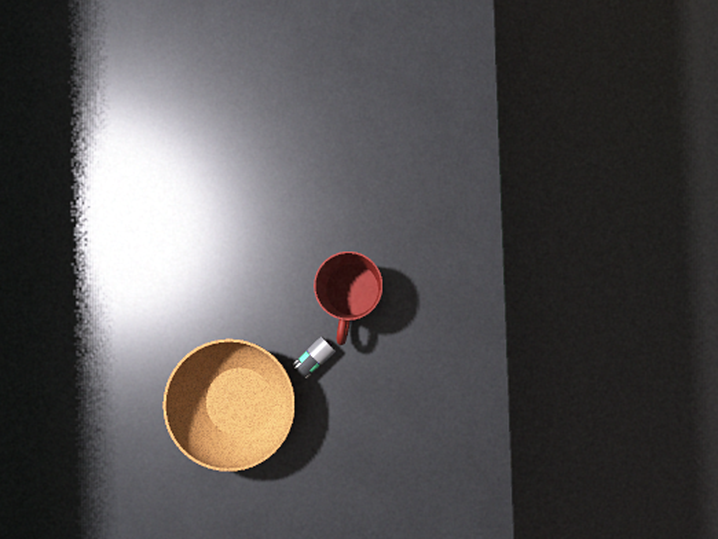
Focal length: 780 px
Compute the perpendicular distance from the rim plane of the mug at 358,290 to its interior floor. About 5.6 centimetres.
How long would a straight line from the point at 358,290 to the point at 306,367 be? About 11.5 centimetres.
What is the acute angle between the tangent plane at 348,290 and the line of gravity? About 90 degrees.
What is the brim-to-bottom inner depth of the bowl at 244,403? About 5.6 centimetres.
